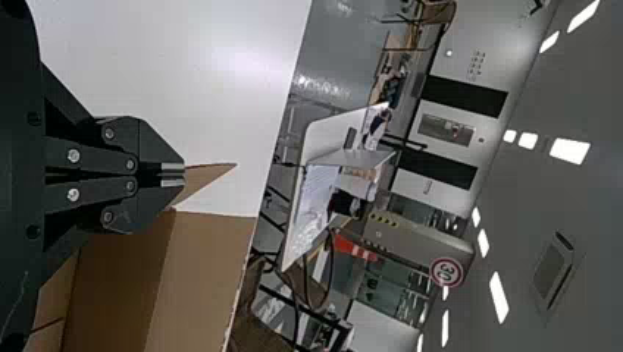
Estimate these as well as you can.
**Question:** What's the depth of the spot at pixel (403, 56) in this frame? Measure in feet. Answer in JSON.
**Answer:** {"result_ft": 16.5}

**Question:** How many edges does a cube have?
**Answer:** A cube has 12 edges.

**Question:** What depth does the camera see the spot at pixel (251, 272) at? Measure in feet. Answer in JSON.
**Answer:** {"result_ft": 5.6}

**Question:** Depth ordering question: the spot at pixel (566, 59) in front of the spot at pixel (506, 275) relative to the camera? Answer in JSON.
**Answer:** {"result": false}

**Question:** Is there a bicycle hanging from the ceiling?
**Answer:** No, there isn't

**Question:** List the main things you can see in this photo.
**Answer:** Black gripper, cardboard box, white surface, cluttered table, round sign, ceiling lights

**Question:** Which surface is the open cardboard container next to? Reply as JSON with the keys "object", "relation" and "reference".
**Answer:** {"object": "open cardboard container", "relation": "next to", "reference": "large white surface"}

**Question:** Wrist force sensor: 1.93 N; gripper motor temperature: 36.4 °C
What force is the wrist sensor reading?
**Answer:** 1.93 N

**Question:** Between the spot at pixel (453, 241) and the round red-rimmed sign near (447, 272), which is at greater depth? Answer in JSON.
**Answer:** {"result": "spot at pixel (453, 241)"}

